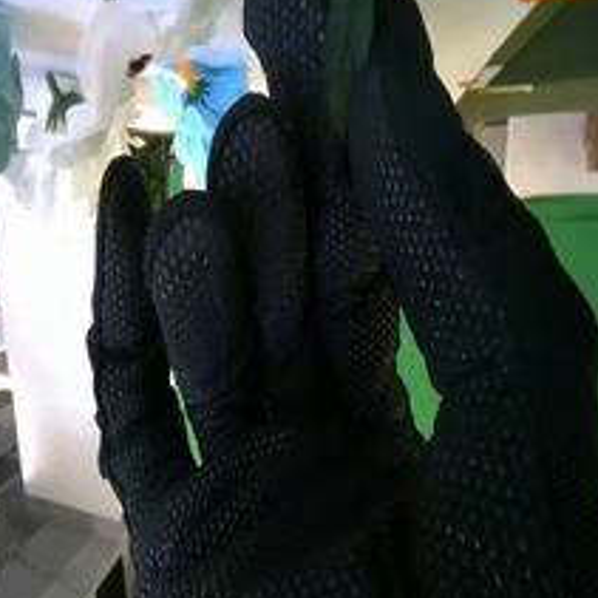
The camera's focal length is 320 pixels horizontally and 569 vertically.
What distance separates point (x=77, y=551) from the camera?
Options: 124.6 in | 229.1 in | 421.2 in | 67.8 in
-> 124.6 in
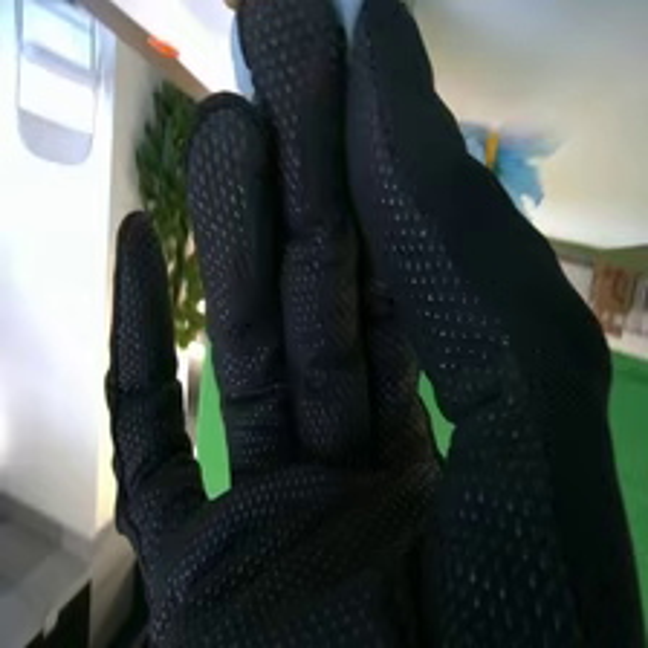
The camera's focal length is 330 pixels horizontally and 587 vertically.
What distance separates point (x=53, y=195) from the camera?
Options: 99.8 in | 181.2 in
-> 99.8 in
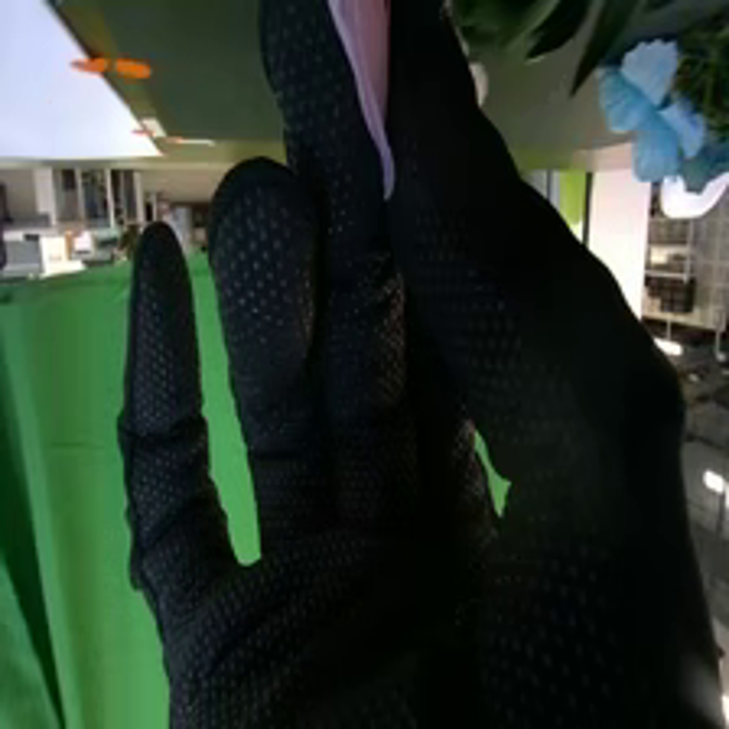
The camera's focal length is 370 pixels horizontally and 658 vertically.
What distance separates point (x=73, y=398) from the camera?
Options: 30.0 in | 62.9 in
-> 30.0 in
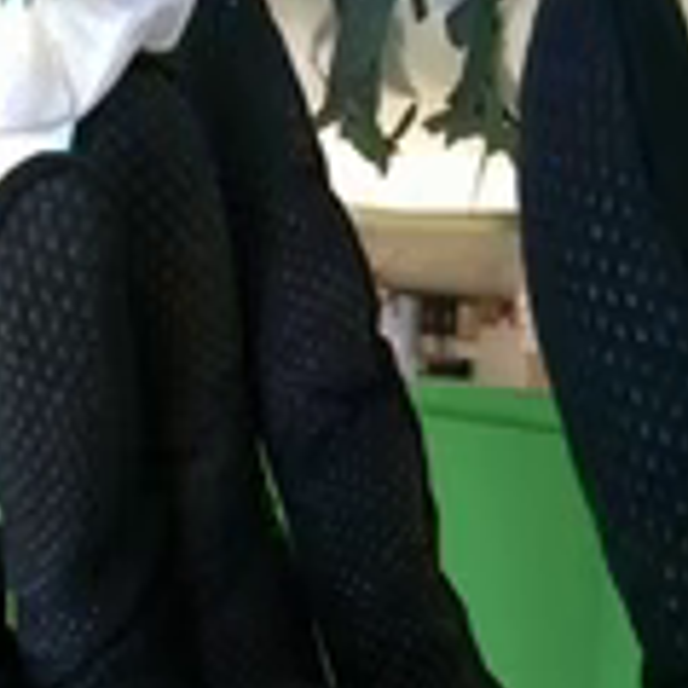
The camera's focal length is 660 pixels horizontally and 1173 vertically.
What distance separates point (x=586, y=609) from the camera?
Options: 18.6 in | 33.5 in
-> 33.5 in
